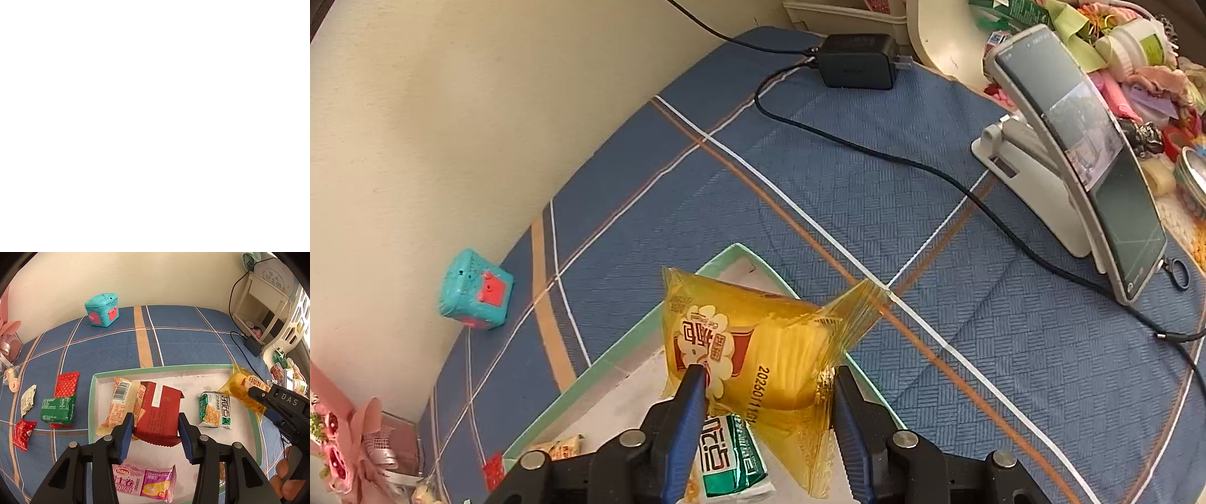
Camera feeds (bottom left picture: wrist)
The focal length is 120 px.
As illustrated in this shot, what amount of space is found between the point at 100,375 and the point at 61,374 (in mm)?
120

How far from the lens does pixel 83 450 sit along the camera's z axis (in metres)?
0.06

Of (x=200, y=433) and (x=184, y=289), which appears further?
(x=184, y=289)

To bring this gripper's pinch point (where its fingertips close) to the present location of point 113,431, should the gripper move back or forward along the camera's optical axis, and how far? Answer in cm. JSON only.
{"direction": "back", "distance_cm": 4.7}

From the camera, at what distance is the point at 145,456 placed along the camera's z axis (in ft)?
0.52

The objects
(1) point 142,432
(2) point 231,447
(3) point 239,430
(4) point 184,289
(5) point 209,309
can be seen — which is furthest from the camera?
(5) point 209,309

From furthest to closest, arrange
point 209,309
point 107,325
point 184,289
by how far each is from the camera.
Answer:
1. point 209,309
2. point 184,289
3. point 107,325

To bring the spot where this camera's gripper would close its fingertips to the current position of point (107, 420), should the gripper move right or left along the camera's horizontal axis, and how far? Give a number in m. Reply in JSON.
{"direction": "left", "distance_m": 0.063}

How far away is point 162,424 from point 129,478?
0.10m

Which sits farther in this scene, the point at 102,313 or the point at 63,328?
the point at 63,328

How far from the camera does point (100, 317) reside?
0.26 m

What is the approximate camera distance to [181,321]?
31.8cm

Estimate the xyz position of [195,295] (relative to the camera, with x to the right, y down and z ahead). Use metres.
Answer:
(0.168, -0.371, 0.367)

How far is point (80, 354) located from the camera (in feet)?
0.79

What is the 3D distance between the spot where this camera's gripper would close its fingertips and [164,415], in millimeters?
29

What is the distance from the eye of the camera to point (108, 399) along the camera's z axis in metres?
0.20

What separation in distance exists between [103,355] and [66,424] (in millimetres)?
161

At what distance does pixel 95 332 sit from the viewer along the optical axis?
278 mm

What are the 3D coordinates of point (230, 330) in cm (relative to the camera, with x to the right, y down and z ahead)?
(28.0, -20.6, 34.3)

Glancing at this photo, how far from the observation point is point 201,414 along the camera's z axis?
185 mm

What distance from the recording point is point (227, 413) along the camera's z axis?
168 millimetres

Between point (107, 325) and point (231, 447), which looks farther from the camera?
point (107, 325)

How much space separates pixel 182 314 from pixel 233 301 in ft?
1.11

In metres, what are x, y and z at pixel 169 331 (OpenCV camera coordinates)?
(0.037, -0.138, 0.286)

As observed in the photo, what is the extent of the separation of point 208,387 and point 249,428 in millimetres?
133

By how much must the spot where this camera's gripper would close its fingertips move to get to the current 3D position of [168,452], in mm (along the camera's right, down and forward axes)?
(21, 69, 33)
